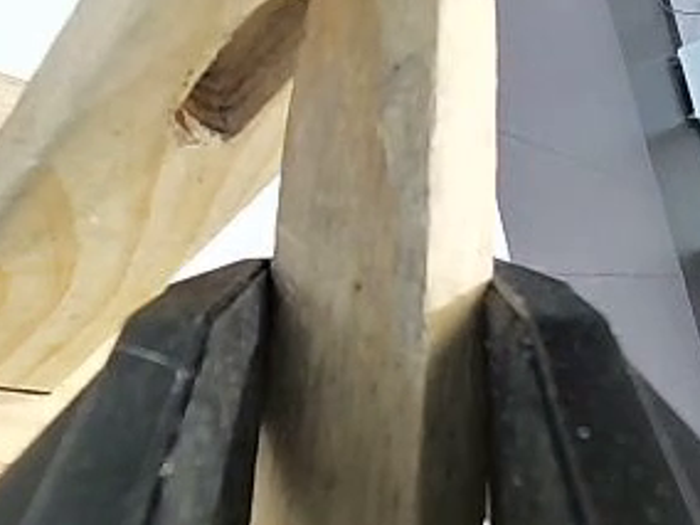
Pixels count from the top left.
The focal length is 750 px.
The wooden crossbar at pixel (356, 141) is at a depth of 9.1 cm.
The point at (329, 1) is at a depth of 9.8 cm.
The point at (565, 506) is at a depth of 6.1 cm.
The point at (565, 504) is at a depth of 6.1 cm.
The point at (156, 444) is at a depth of 6.5 cm.
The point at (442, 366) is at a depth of 7.9 cm.
